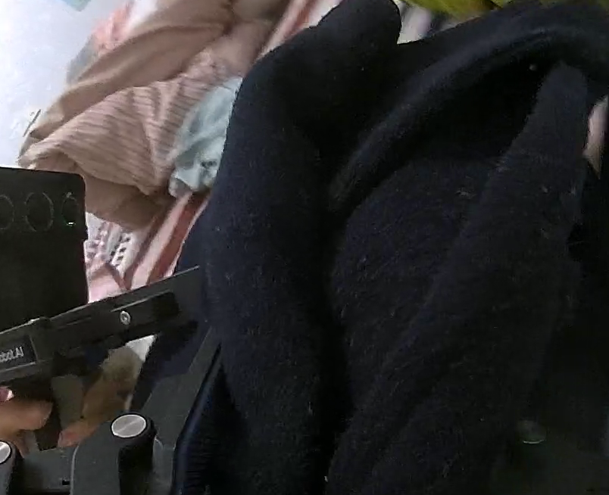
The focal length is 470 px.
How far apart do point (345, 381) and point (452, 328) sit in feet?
0.078

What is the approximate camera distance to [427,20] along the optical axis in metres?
0.416

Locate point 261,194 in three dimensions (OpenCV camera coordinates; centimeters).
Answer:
(-0.9, -1.1, 10.0)

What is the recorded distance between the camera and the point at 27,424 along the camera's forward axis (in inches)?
6.93

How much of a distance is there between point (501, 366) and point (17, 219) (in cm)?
22.9

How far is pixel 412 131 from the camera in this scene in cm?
10.7

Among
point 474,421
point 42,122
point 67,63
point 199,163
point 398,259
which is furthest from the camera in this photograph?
point 67,63

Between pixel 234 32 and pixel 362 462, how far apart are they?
0.936 metres

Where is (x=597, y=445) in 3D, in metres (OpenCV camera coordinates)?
(0.109, 0.077, 0.139)

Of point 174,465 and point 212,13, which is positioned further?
point 212,13

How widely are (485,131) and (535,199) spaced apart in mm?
31

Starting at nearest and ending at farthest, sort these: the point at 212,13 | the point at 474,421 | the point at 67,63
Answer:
the point at 474,421 → the point at 212,13 → the point at 67,63

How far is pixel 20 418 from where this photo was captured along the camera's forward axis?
0.175m

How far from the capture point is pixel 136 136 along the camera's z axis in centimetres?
70.6

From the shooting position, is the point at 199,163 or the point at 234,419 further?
the point at 199,163

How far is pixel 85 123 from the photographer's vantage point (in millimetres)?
673

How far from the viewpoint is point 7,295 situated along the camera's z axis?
195 mm

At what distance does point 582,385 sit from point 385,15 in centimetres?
15.4

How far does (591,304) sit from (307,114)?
145mm

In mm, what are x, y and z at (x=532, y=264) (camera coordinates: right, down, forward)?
(41, 3, 77)

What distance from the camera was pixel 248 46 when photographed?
84.9 cm

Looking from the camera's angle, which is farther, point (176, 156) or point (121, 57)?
point (121, 57)

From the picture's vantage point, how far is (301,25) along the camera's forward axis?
0.750 m
